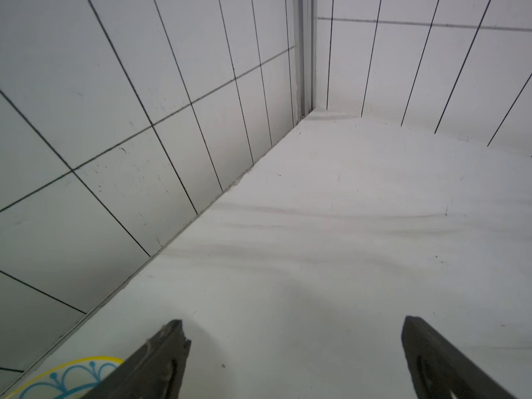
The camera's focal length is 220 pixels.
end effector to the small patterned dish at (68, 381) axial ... 3cm
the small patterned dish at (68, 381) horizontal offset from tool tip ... 16cm left
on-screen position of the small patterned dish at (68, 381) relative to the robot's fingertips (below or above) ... below
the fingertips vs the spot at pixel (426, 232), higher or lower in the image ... lower
